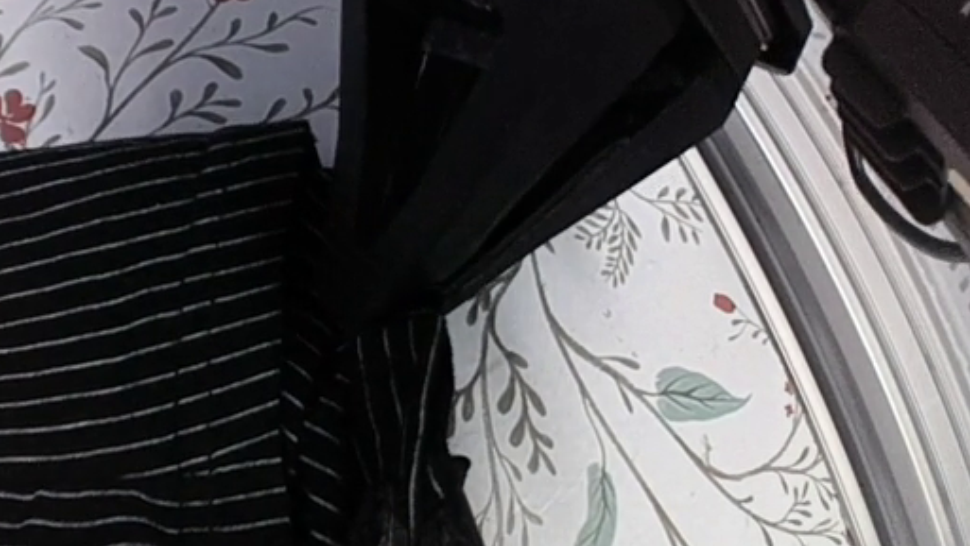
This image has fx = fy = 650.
Operator: Does the cloth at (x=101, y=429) lie closer than 0.1 meters to the tips of the claw?
Robot: yep
